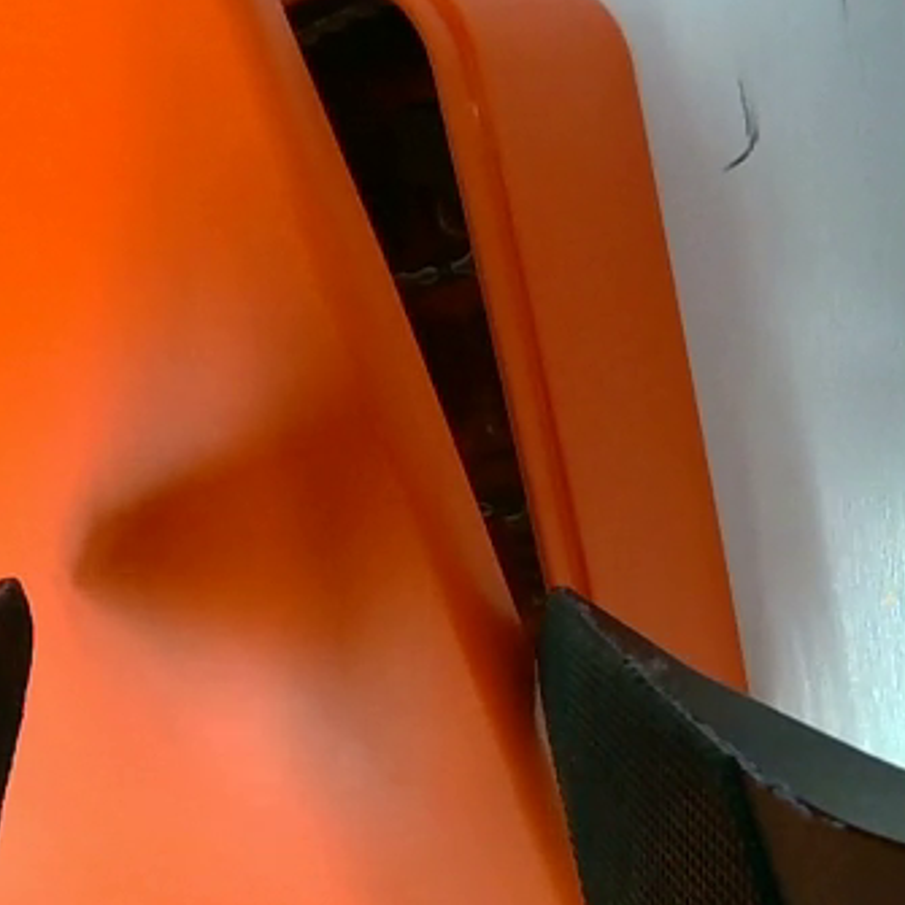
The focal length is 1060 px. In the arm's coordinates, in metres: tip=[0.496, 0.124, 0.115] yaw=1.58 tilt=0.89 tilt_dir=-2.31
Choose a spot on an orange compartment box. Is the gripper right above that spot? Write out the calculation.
Orange compartment box: at (6, 285)
Where the gripper would land: (281, 612)
Error right in the picture ≈ -0.032 m
Error up in the picture ≈ 0.045 m
Picture right, in the arm's axes = (cos(yaw), sin(yaw)) = (cos(1.58), sin(1.58)) = (-0.009, 1.000)
Picture up, in the arm's axes = (-sin(yaw), cos(yaw)) = (-1.000, -0.009)
Move = error right * picture right + error up * picture up = -0.032 * (-0.009, 1.000) + 0.045 * (-1.000, -0.009) = (-0.045, -0.032) m
Goal = tip + move = (0.496, 0.124) + (-0.045, -0.032) = (0.451, 0.092) m
Distance to move = sqrt((-0.045)^2 + (-0.032)^2) = 0.055 m
Lined up (within 0.02 m)? 0.055 >= 0.02, so no
